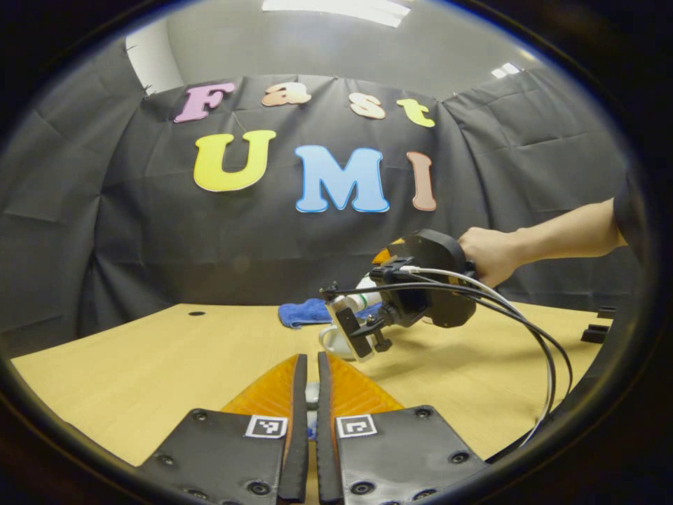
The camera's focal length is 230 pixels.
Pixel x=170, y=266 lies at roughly 69 cm from the camera.
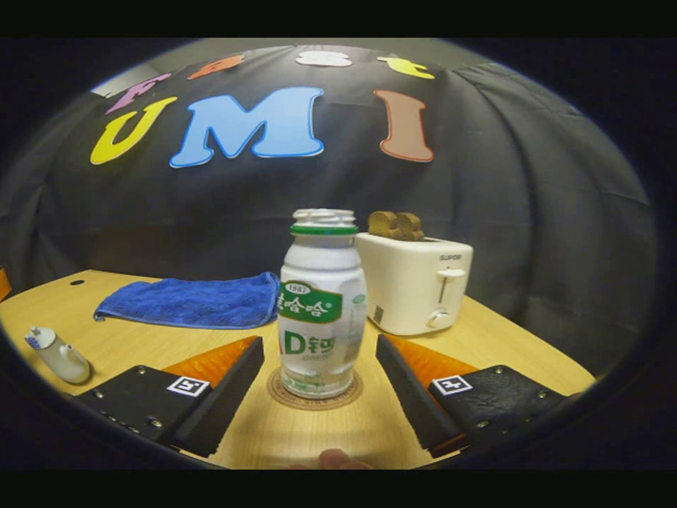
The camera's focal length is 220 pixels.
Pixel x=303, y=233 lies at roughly 12 cm from the camera.
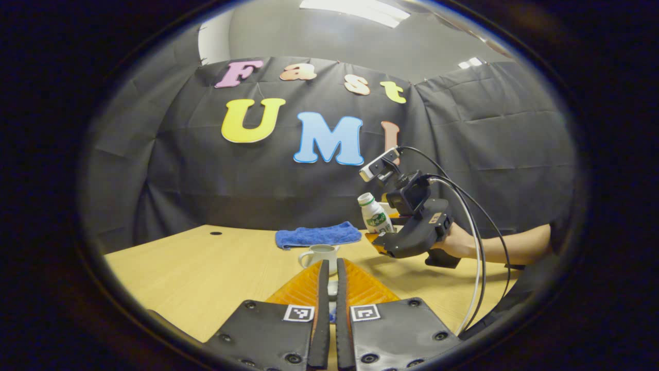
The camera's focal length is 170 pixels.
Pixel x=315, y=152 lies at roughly 80 cm from the camera.
